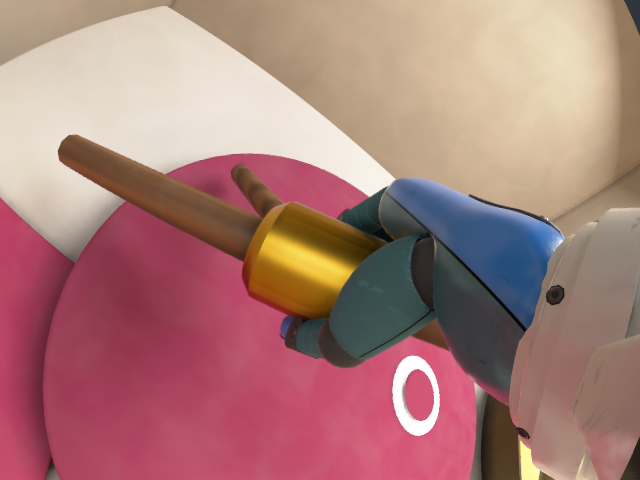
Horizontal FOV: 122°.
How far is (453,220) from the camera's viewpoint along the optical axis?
7.8 centimetres

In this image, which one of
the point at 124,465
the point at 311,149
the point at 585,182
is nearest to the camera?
the point at 124,465

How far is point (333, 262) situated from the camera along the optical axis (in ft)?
0.42

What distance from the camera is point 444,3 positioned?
1.24m

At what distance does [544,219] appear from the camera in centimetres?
6.3

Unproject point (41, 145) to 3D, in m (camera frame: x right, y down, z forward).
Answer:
(-0.301, -0.102, 0.212)

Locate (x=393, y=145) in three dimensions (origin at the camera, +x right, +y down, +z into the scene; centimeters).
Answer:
(52.5, -67.4, 202.2)

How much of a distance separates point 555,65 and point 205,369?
7.465ft

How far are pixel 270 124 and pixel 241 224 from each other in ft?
1.27

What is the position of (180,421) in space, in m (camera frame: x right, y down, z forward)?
(-0.100, 0.130, 0.171)

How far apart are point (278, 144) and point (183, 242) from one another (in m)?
0.28

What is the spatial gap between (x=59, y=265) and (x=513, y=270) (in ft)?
0.97

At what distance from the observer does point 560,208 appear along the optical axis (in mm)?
1987

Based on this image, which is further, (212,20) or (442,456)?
(212,20)

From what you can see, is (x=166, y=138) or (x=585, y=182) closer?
(x=166, y=138)

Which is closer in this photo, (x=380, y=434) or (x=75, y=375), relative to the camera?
(x=75, y=375)

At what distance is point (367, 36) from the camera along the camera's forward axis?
1.51 metres

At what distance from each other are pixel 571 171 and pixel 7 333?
2808mm

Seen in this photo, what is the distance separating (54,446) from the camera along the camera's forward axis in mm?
103

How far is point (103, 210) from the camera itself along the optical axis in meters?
0.24

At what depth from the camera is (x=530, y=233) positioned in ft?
0.19

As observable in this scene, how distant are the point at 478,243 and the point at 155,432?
22.0 centimetres

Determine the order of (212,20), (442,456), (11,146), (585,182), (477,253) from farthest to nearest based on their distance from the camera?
(585,182)
(212,20)
(442,456)
(11,146)
(477,253)
